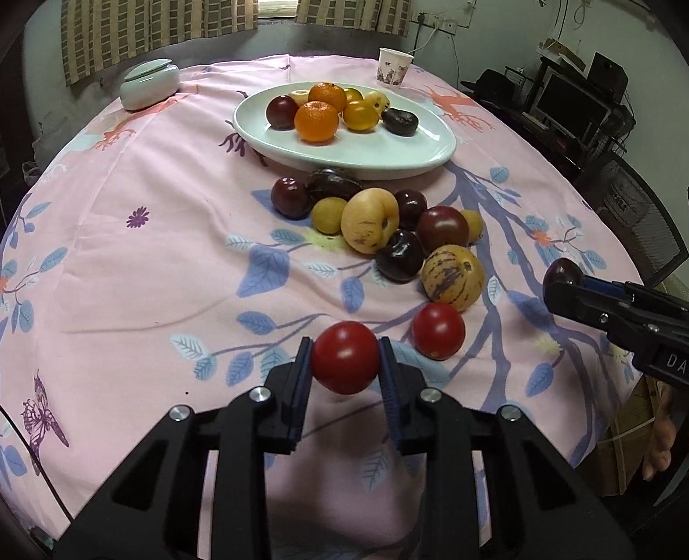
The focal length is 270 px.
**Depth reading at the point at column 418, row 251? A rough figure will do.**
~17 cm

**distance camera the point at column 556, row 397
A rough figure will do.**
~12 cm

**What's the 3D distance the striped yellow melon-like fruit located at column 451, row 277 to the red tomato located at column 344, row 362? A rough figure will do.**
~8 cm

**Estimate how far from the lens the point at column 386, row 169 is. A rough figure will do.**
~20 cm

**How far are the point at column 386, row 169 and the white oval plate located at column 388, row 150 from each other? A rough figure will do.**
~9 cm

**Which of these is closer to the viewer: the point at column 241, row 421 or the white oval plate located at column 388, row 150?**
the point at column 241, row 421

